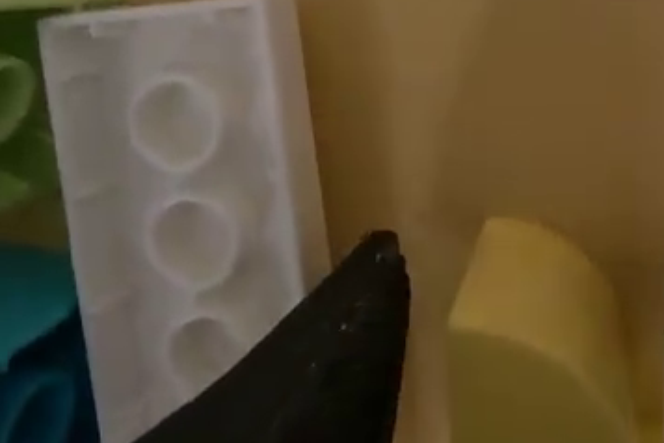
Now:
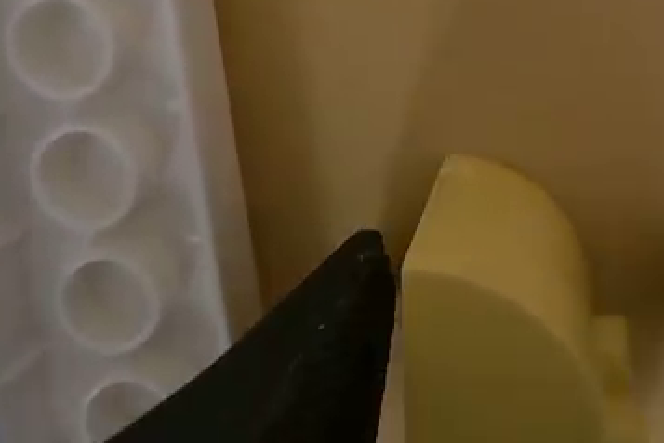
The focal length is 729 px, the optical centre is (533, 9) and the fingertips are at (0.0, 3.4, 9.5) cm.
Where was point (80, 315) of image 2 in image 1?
[184, 368]
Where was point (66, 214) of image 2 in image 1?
[173, 273]
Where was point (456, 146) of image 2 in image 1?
[498, 206]
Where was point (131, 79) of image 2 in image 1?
[235, 152]
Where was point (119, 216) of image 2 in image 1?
[222, 278]
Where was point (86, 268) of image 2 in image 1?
[192, 326]
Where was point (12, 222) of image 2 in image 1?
[126, 281]
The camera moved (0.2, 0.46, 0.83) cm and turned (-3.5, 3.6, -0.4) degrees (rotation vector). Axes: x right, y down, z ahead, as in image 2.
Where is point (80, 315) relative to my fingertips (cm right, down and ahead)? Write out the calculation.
Same point in image 1: (184, 368)
Lens distortion: small
Without the rotation = (184, 368) rotated by (3.5, -3.6, 0.4) degrees = (134, 322)
Shift in x = 134 - 80 = 54 px
Pixels from centre = 134 - 533 = -399 px
Depth = (focal length * move right - pixels from centre * move ahead) / shift = (729 * 0.2 - (-399) * 0.83) / 54 = (145.8 - (-331.17)) / 54 = 476.97 / 54 = 8.8 cm
Right of the camera = (x - centre x) * depth / focal length = (80 - 533) * 8.8 / 729 = -5.5 cm
Down from the camera = (y - centre y) * depth / focal length = (315 - 9) * 8.8 / 729 = 3.7 cm
Offset = (right, down, depth) - fingertips = (-5.5, 3.7, 8.8) - (0.0, 3.4, 9.5) = (-5.5, 0.3, -0.7) cm
Would the fingertips close on that exact spot? no
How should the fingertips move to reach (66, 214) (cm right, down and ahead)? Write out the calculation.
Same point in image 1: (173, 273)
Lens distortion: small
Without the rotation = (173, 273) rotated by (3.5, -3.6, 0.4) degrees = (120, 229)
Shift in x = 120 - 66 = 54 px
Pixels from centre = 120 - 533 = -413 px
Depth = (focal length * move right - pixels from centre * move ahead) / shift = (729 * 0.2 - (-413) * 0.83) / 54 = (145.8 - (-342.79)) / 54 = 488.59 / 54 = 9.0 cm
Right of the camera = (x - centre x) * depth / focal length = (66 - 533) * 9.0 / 729 = -5.8 cm
Down from the camera = (y - centre y) * depth / focal length = (214 - 9) * 9.0 / 729 = 2.5 cm
Offset = (right, down, depth) - fingertips = (-5.8, 2.5, 9.0) - (0.0, 3.4, 9.5) = (-5.8, -0.9, -0.5) cm
Would the fingertips close on that exact spot? no
